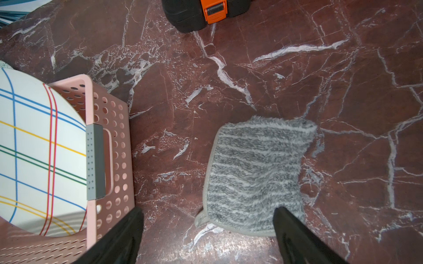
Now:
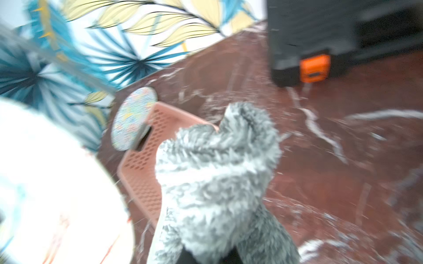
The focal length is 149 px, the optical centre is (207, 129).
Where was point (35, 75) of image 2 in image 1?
hidden
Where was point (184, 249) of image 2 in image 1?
moved
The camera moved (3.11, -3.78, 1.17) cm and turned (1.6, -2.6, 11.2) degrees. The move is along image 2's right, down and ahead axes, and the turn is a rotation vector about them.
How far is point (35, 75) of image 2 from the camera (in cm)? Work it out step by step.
Same point in image 1: hidden, so can't triangulate
Depth by eye ≈ 48.8 cm
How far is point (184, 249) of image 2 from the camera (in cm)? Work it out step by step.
Same point in image 1: it moved, so can't triangulate
Depth by eye ≈ 6.4 cm
